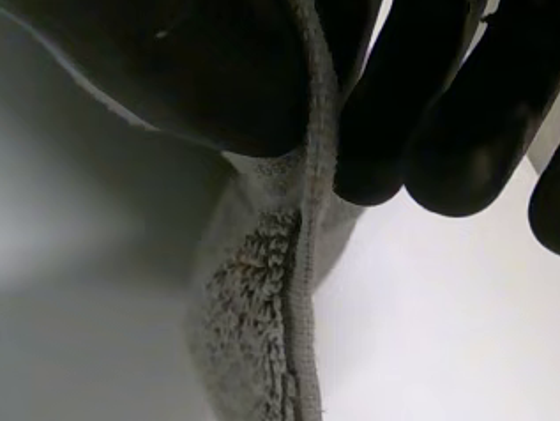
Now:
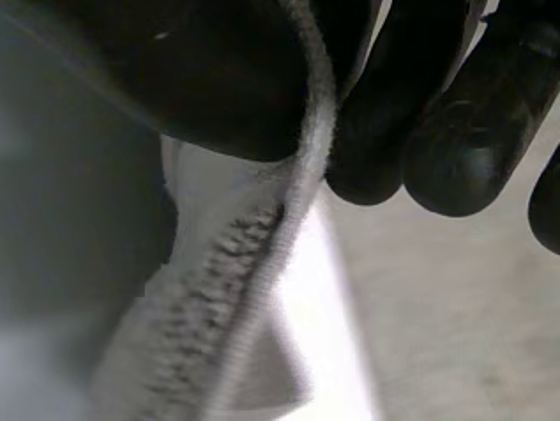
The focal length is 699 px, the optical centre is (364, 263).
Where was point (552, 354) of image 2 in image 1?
out of view
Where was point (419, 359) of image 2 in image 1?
out of view
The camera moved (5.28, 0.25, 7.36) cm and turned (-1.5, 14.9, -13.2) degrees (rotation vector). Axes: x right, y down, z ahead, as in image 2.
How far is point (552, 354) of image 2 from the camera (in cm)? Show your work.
In image 1: out of view, so can't triangulate
Depth by eye ≈ 55.7 cm
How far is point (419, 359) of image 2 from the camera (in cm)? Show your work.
In image 1: out of view, so can't triangulate
Depth by eye ≈ 59.6 cm
